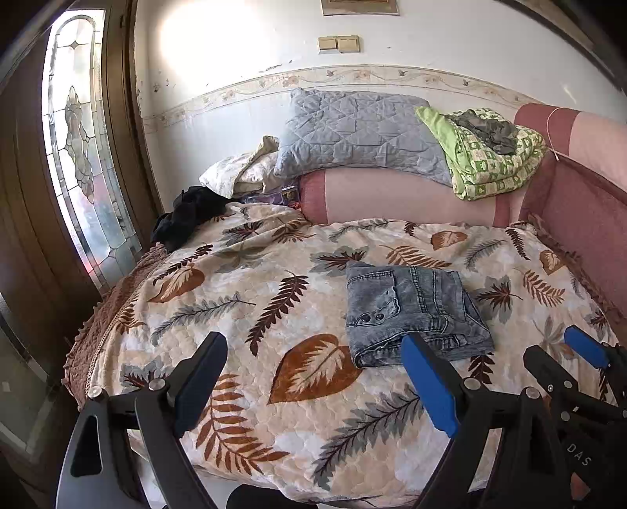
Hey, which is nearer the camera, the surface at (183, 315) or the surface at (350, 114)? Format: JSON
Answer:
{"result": "surface at (183, 315)"}
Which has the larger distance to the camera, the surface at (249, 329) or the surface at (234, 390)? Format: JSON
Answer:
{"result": "surface at (249, 329)"}
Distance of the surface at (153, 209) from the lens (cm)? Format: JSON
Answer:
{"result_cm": 107.7}
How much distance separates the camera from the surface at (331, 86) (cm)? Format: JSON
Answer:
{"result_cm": 77.4}
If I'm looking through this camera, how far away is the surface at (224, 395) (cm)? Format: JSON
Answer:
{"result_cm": 29.7}
